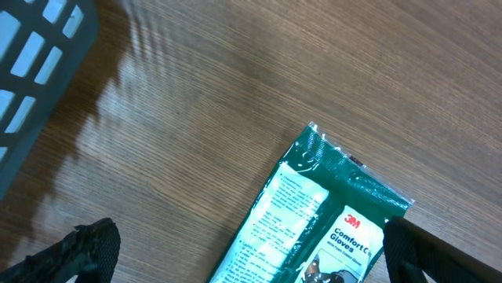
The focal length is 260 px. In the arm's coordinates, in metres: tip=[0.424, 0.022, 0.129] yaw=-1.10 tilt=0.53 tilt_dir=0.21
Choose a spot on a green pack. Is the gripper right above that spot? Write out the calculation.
Green pack: pixel (307, 240)
Spot straight below the gripper: (227, 187)
Gap right in the picture ~ 0.073 m
Gap up in the picture ~ -0.047 m
Picture right, in the arm's axes = (cos(yaw), sin(yaw)) = (cos(-1.10), sin(-1.10)) = (0.454, -0.891)
Picture up, in the arm's axes = (-sin(yaw), cos(yaw)) = (0.891, 0.454)
Move = gap right * picture right + gap up * picture up = 0.073 * (0.454, -0.891) + (-0.047) * (0.891, 0.454) = (-0.009, -0.086) m
Target = tip + move = (0.424, 0.022) + (-0.009, -0.086) = (0.415, -0.064) m
Length of the move = sqrt((-0.009)**2 + (-0.086)**2) = 0.086 m
Lined up (within 0.02 m)? 0.086 >= 0.02, so no
